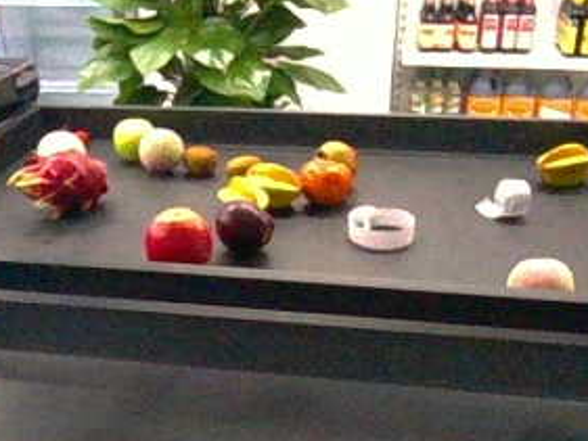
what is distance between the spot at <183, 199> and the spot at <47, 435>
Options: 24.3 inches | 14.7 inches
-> 24.3 inches
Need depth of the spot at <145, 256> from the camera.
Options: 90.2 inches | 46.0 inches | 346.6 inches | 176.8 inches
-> 46.0 inches
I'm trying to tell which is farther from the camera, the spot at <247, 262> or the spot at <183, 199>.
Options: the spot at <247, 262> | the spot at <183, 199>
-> the spot at <183, 199>
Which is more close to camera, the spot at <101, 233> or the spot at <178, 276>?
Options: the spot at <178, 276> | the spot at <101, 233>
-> the spot at <178, 276>
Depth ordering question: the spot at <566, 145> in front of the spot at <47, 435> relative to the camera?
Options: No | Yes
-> No
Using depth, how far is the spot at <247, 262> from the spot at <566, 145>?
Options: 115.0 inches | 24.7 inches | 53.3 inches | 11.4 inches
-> 24.7 inches
